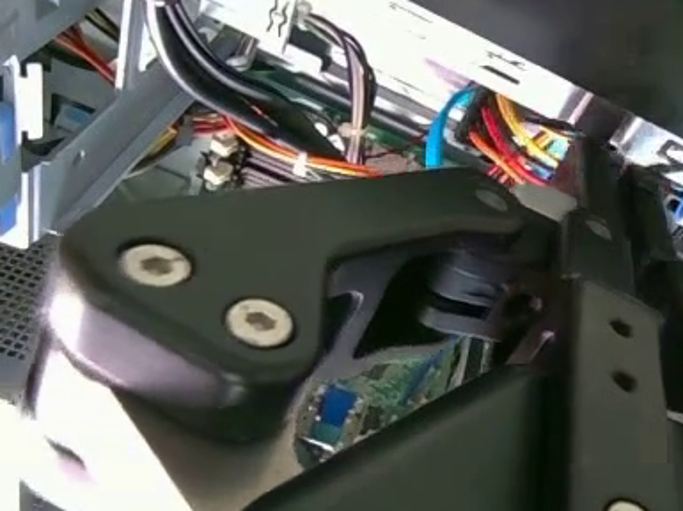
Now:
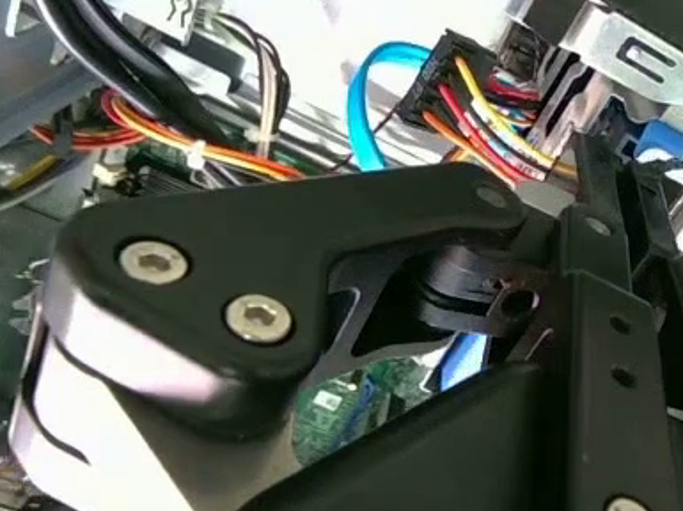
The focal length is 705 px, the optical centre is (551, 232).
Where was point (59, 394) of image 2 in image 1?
on the gripper
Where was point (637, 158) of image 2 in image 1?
[677, 222]
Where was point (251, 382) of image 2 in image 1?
on the gripper
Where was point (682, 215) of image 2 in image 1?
out of view
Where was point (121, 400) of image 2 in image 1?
on the gripper
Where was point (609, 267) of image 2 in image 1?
on the gripper
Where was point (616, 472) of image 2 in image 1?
on the gripper
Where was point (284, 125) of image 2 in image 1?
[372, 97]
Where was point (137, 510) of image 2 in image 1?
on the gripper
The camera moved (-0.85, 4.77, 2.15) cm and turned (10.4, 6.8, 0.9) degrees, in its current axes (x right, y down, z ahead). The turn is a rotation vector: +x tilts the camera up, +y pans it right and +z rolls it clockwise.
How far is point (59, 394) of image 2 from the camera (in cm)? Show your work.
Match in image 1: it moves with the camera, so can't triangulate
Estimated depth ≈ 7.1 cm
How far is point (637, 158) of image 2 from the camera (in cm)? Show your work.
Match in image 1: (677, 222)
Lens distortion: small
Corrected for the turn = (677, 222) rotated by (-10.4, -6.8, -0.9) degrees = (594, 349)
Disparity in y = 349 − 158 = 191 px
Pixels from centre = 349 − 232 = 117 px
Depth = (focal length × move down − pixels from centre × move ahead) ÷ disparity = (705 × 4.77 − 117 × 2.15) ÷ 191 = (3362.85 − 251.55) ÷ 191 = 3111.3 ÷ 191 = 16.3 cm
